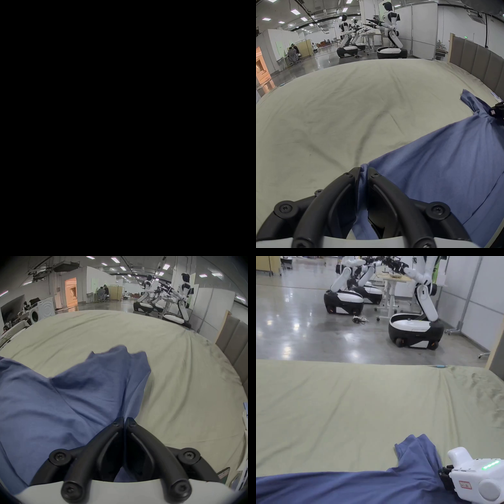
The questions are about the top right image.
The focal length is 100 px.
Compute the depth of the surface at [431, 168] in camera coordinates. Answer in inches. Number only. 6.6
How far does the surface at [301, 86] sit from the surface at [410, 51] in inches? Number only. 141.1
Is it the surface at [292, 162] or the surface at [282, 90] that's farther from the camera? surface at [282, 90]
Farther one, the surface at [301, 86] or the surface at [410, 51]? surface at [410, 51]
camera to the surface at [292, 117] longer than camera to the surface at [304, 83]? no
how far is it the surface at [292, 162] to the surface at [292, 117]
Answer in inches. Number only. 7.1
